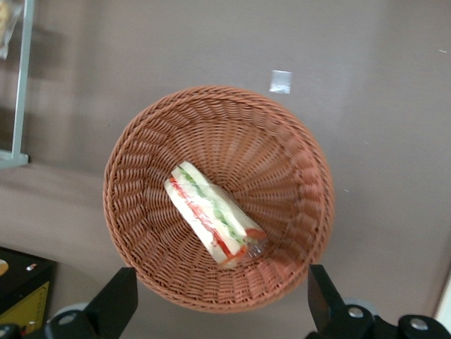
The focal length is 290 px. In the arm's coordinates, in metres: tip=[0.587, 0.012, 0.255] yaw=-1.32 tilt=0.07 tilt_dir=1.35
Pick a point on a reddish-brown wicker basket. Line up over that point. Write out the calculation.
Reddish-brown wicker basket: pixel (249, 144)
Where the gripper would land: (243, 177)
Gap right in the picture ≈ 0.008 m
Gap up in the picture ≈ 0.047 m
Picture right, in the arm's axes = (cos(yaw), sin(yaw)) = (cos(-1.32), sin(-1.32)) = (0.248, -0.969)
Picture up, in the arm's axes = (-sin(yaw), cos(yaw)) = (0.969, 0.248)
Move = gap right × picture right + gap up × picture up = 0.008 × (0.248, -0.969) + 0.047 × (0.969, 0.248) = (0.048, 0.004) m
New position = tip + move = (0.587, 0.012) + (0.048, 0.004) = (0.635, 0.016) m
Length of the move = √(0.048² + 0.004²) = 0.048 m
Lined up already (within 0.02 m)? 0.048 ≥ 0.02, so no
